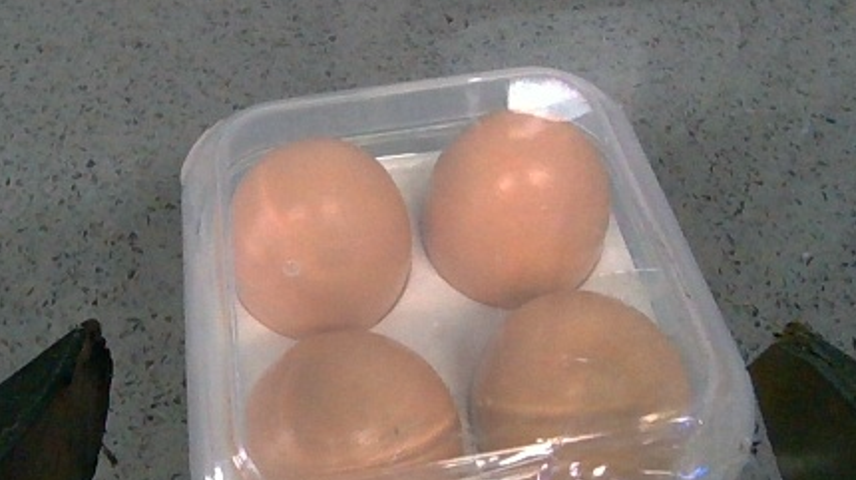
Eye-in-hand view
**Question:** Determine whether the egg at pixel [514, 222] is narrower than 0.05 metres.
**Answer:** yes

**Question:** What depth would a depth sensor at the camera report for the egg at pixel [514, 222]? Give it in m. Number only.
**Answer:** 0.160

